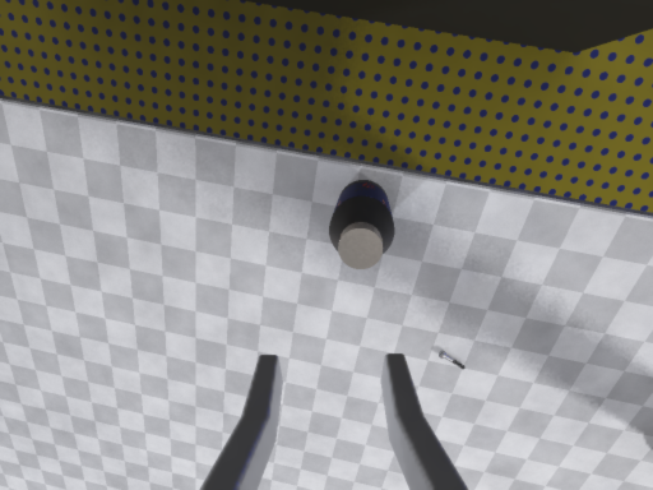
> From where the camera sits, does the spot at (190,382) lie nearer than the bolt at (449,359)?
no
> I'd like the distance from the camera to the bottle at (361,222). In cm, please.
I'd estimate 21.8 centimetres.
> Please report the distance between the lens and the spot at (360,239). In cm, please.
21.0 centimetres from the camera.
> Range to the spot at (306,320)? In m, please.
0.383 metres, roughly.
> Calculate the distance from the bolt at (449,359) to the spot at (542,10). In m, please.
It comes to 0.774 metres.
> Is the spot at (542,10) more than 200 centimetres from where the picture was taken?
no
